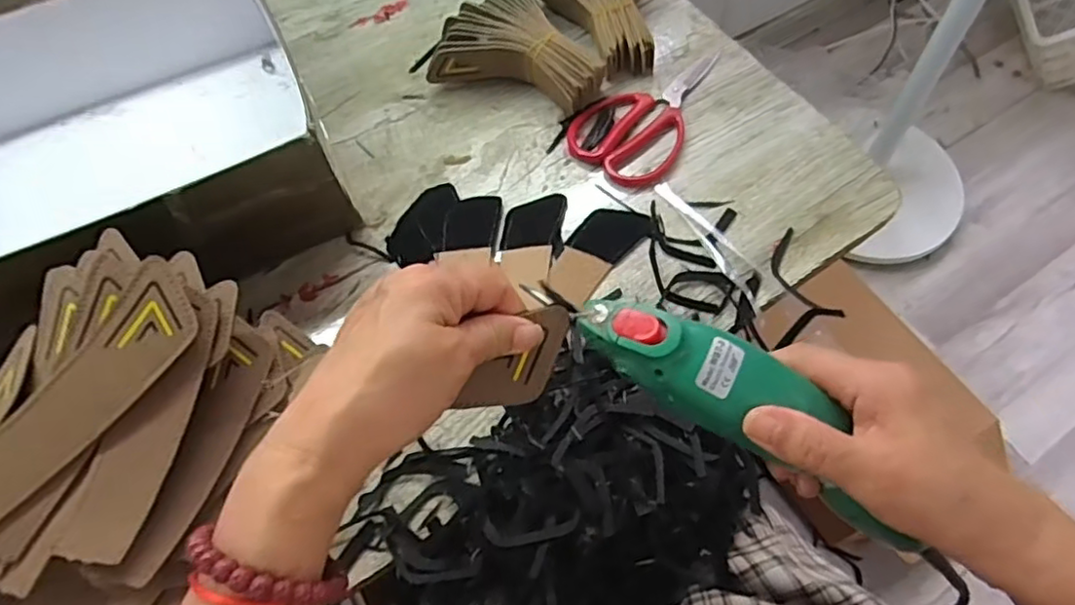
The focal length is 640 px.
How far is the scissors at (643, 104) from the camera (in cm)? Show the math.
Edges: (567, 128), (712, 69)
Actual size across the line of sight ≈ 14.5 cm
Size in pixels = √((712 − 567)² + (128 − 69)²) = 157 px
Distance from the camera = focal length × actual size ÷ size in pixels = 640 × 14.5 ÷ 157 = 59.1 cm
